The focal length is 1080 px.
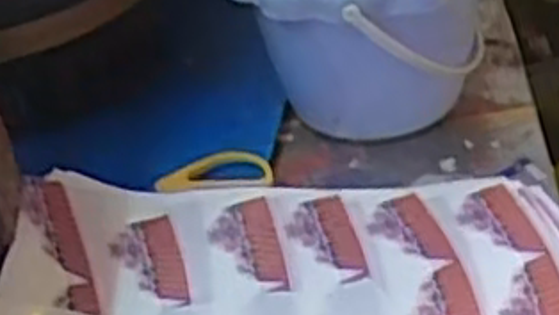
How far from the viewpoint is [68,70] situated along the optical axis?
2.159ft

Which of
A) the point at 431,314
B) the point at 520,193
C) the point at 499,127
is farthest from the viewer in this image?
the point at 499,127

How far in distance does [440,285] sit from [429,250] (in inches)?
1.25

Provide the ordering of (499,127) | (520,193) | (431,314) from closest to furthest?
(431,314)
(520,193)
(499,127)

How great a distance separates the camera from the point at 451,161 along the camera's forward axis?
0.616 m

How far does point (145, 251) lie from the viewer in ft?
1.853

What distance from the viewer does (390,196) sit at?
23.18 inches

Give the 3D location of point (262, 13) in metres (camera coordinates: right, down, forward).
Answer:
(-0.009, -0.078, 0.586)

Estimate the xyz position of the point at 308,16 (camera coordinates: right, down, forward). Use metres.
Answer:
(0.016, -0.074, 0.567)

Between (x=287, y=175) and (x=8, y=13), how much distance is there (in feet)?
0.568

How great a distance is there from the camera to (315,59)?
613 mm

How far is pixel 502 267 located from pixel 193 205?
0.171 metres

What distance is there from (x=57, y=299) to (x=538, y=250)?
0.765 feet

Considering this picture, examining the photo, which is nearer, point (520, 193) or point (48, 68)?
point (520, 193)

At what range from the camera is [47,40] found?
0.630 metres

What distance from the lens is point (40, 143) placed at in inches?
27.07

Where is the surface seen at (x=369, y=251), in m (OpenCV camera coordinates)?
(0.047, 0.049, 0.556)

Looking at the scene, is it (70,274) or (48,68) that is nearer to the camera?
(70,274)

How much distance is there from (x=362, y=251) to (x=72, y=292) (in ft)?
0.475

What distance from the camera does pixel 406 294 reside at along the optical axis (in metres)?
0.521

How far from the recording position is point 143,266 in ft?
1.829

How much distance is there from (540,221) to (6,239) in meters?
0.263

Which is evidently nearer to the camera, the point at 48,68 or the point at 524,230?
the point at 524,230
